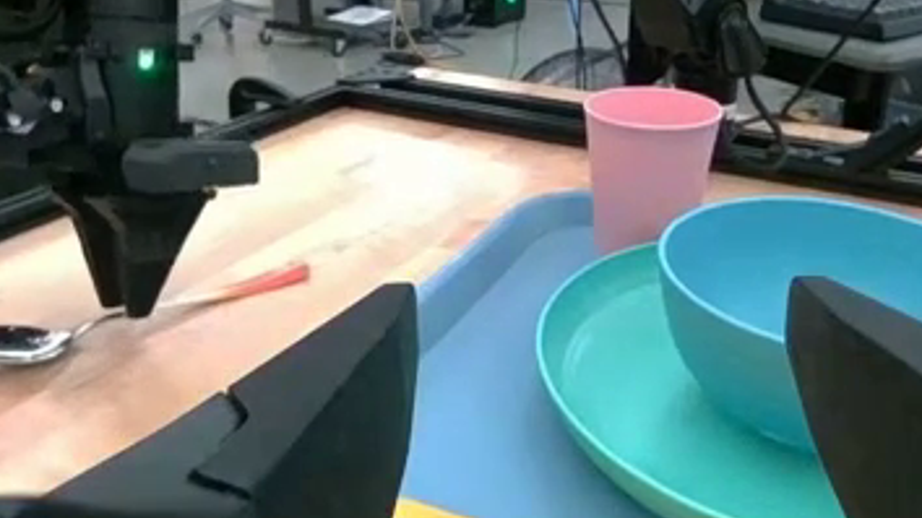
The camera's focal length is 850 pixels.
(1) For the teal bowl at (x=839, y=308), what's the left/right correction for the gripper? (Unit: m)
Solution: right by 0.026
